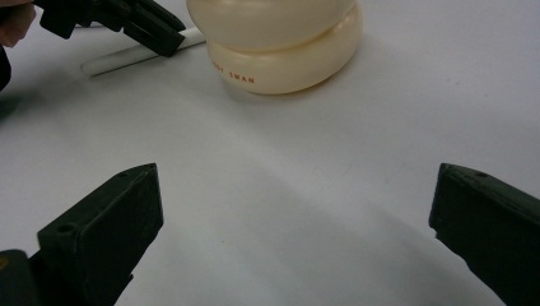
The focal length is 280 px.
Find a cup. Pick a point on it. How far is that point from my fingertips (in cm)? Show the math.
Where the fingertips would meet: pixel (291, 169), depth ≈ 11.2 cm
Cup: pixel (280, 43), depth ≈ 14.1 cm
Forward = object depth - fingertip depth = 14.1 - 11.2 = 2.9 cm
Right of the fingertips ≈ -0.3 cm
Down from the fingertips ≈ -6.2 cm
Distance = √(forward² + right² + down²) = √(2.9² + (-0.3)² + (-6.2)²) = 6.9 cm
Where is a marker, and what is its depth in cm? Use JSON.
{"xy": [136, 56], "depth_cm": 23.4}
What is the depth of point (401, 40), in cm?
18.4
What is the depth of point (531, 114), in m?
0.14
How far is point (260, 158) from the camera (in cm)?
15.4
